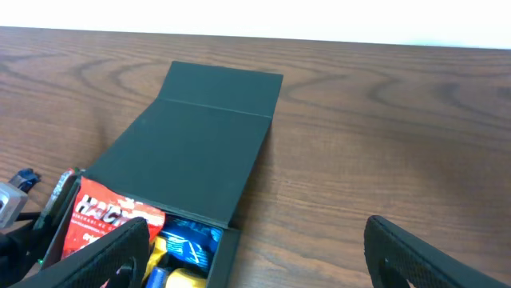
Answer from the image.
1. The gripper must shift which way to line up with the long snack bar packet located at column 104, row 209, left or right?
Left
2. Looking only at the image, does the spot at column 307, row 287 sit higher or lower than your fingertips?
Lower
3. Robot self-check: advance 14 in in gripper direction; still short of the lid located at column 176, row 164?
Nope
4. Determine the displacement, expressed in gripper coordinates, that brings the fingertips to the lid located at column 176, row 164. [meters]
0.098 m left; 0.091 m down; 0.216 m forward
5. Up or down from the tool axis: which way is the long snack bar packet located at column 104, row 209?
Down
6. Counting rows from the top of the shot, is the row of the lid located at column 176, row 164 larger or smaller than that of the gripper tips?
Smaller
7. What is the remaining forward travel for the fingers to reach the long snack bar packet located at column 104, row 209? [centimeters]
Roughly 17.1 cm
